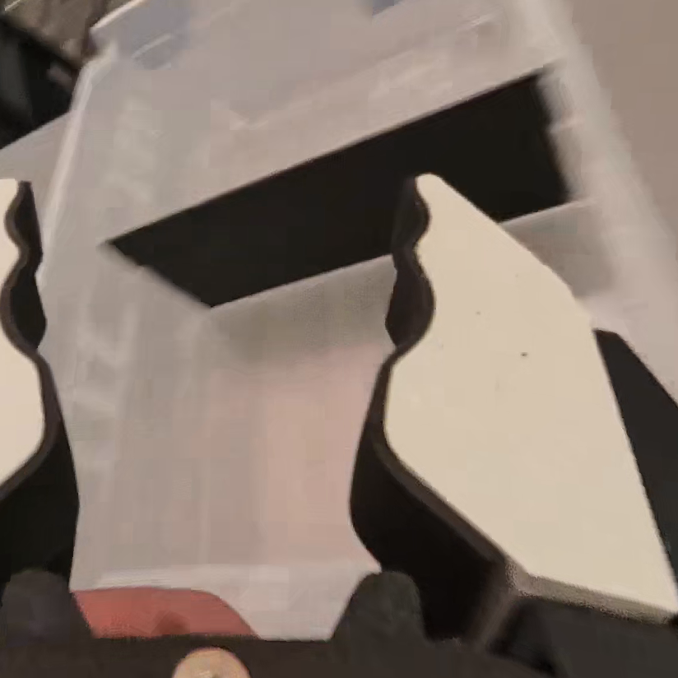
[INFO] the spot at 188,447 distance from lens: 0.316 m.
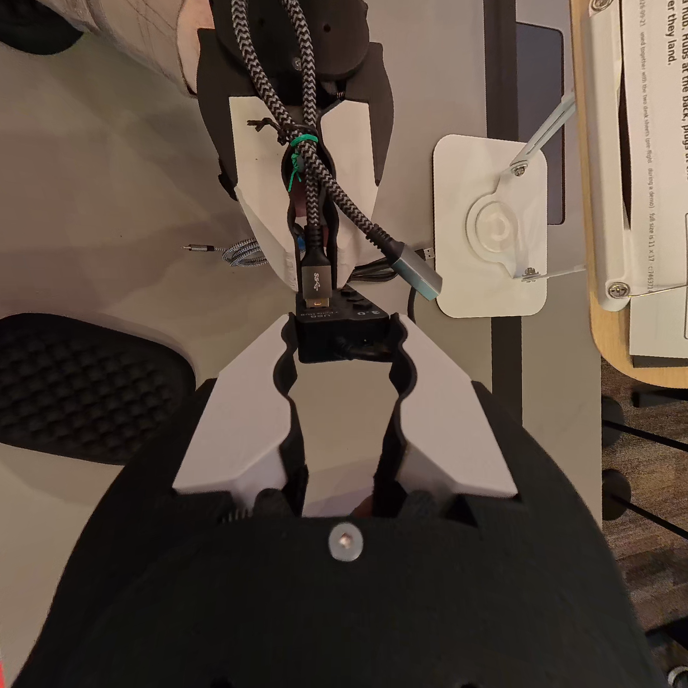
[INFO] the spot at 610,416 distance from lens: 1.342 m.
